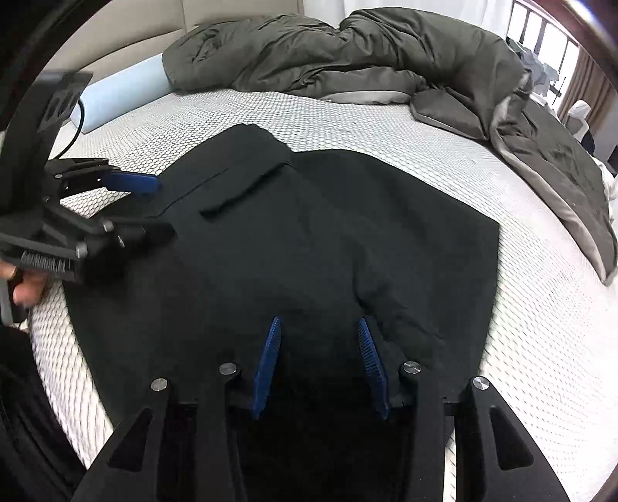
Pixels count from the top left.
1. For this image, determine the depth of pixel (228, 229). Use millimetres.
Maybe 157 mm.
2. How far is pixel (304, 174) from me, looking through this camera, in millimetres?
That's 191 mm.
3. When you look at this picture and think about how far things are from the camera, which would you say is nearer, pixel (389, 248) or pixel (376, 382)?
Closer: pixel (376, 382)
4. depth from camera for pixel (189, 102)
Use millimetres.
It's 397 mm away.
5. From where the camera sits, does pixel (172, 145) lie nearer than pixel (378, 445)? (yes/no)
no
